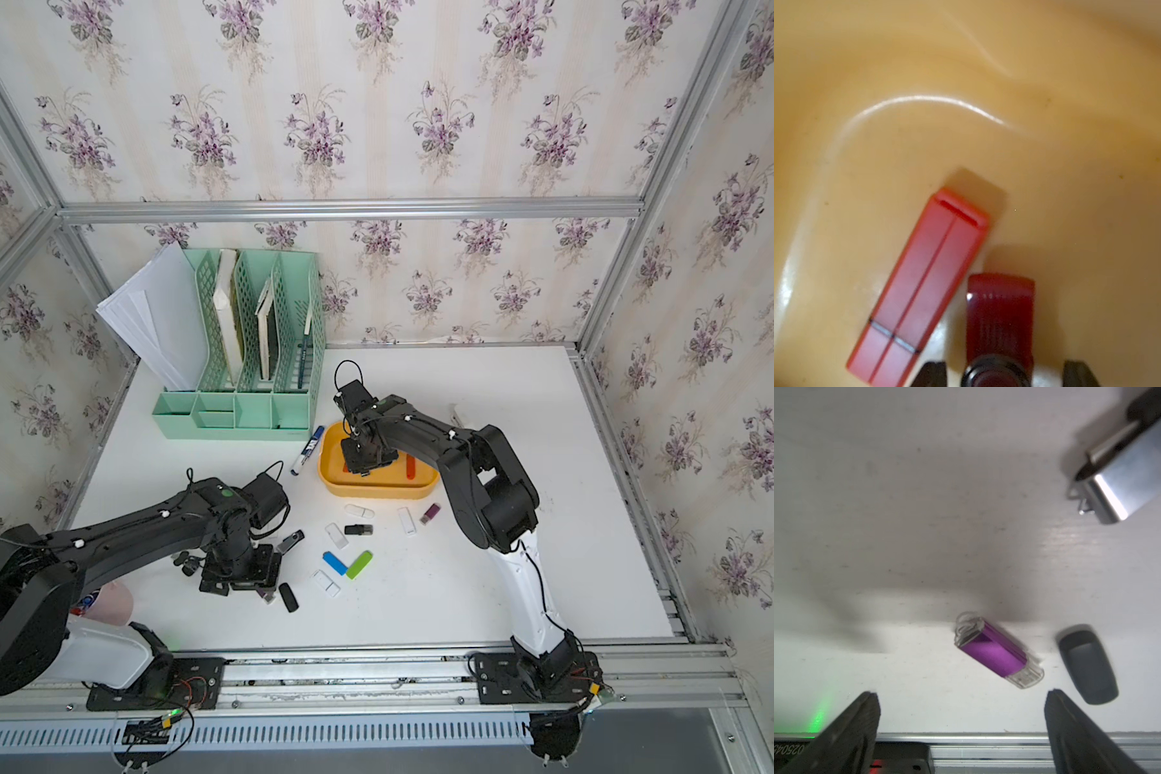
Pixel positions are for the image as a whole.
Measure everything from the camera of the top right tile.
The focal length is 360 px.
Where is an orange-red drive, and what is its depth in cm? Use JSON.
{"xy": [920, 291], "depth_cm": 9.4}
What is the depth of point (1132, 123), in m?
0.088
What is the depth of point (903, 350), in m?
0.097
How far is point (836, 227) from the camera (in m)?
0.101
